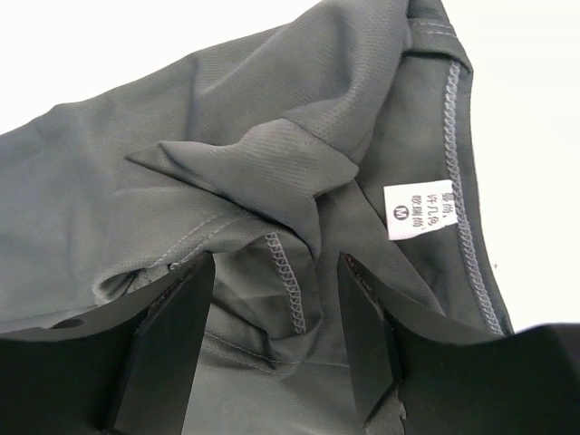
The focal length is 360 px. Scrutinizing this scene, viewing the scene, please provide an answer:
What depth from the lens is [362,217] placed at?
0.166 meters

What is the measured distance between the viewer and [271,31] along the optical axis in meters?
0.151

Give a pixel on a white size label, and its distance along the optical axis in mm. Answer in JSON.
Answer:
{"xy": [414, 211], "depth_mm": 163}

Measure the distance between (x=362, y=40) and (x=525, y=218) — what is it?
108 millimetres

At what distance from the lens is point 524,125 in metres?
0.146

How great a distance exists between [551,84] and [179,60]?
16.1 centimetres

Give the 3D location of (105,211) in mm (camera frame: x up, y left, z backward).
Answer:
(6, 102, -195)

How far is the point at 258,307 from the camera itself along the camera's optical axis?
17.9 cm

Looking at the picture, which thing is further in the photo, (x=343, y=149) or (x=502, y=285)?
(x=502, y=285)

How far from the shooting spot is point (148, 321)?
0.081m

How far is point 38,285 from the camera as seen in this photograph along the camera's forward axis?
8.79 inches

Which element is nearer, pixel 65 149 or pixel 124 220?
pixel 124 220

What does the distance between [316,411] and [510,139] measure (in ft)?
0.539

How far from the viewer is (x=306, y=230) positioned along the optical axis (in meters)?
0.150

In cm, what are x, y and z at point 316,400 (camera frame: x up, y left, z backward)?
(-9.6, -1.4, -19.0)

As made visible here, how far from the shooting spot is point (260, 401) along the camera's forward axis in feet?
0.667

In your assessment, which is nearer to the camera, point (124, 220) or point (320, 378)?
point (124, 220)

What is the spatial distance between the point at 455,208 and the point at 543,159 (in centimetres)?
4.0
